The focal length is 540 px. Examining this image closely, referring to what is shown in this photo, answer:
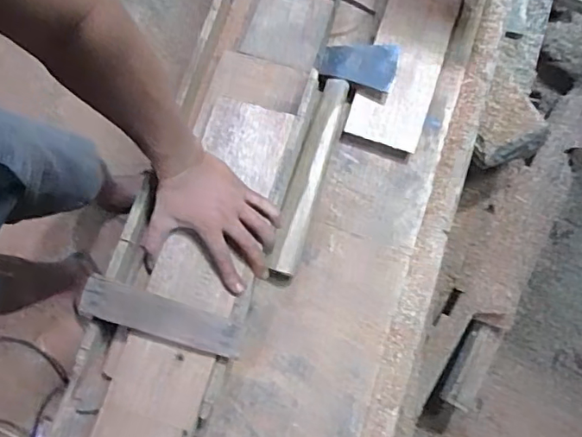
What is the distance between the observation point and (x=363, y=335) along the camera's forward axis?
72.7 cm

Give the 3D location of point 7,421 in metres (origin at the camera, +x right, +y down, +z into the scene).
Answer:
(-0.692, 0.496, 1.324)

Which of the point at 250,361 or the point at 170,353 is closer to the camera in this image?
the point at 170,353

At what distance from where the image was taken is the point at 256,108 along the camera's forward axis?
706mm

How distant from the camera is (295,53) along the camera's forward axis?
760 millimetres

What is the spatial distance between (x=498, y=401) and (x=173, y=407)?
4.057 feet

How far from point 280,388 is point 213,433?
101 millimetres

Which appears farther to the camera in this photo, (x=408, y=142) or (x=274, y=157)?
(x=408, y=142)

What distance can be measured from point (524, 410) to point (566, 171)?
0.694 m

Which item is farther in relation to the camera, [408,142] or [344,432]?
[408,142]

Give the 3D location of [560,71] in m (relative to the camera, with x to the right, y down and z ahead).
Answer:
(0.652, -0.356, 1.312)

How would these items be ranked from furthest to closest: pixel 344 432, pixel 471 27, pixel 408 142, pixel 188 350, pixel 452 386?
1. pixel 452 386
2. pixel 471 27
3. pixel 408 142
4. pixel 344 432
5. pixel 188 350

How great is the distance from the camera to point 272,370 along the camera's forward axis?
2.344 feet

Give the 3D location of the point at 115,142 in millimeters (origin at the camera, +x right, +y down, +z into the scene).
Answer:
(-463, -201, 1429)

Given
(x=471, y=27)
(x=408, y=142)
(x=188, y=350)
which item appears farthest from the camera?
(x=471, y=27)

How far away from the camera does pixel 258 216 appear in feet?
2.130

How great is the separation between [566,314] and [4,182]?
151.9 cm

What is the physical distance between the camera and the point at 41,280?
3.555 feet

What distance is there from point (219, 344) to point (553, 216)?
1116 millimetres

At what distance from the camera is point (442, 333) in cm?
120.8

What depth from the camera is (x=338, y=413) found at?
2.307ft

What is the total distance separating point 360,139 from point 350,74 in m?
0.094

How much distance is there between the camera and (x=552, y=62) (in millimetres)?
1313
